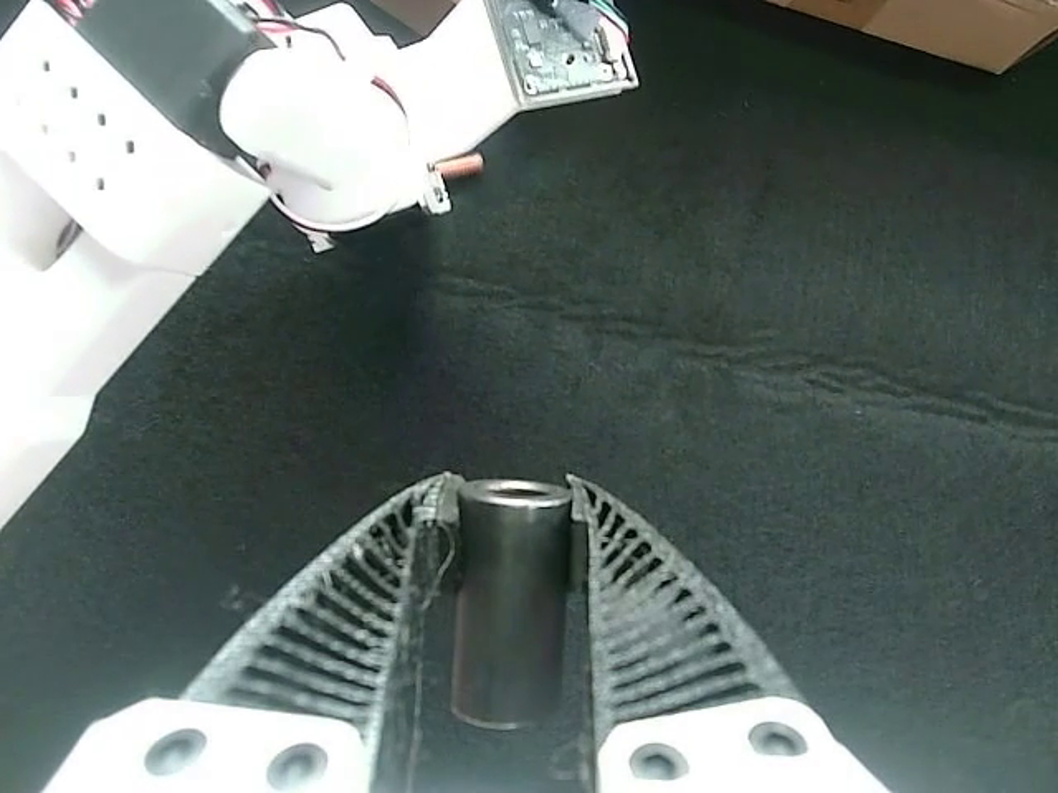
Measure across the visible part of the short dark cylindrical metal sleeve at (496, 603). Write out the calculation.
Real size ≈ 1.9 cm
Opposite edges: (457, 602), (566, 607)
Size in the image = √((566 - 457)² + (607 - 602)²) = 109 px
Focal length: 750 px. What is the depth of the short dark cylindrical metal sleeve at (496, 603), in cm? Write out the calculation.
Depth = focal length · real size / size in the image = 750 · 1.9 / 109 = 13.1 cm
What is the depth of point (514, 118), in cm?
36.8
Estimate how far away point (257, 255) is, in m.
0.337
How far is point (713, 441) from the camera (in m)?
0.341
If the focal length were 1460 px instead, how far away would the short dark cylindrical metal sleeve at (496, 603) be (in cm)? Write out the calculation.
Depth = focal length · real size / size in the image = 1460 · 1.9 / 109 = 25.4 cm
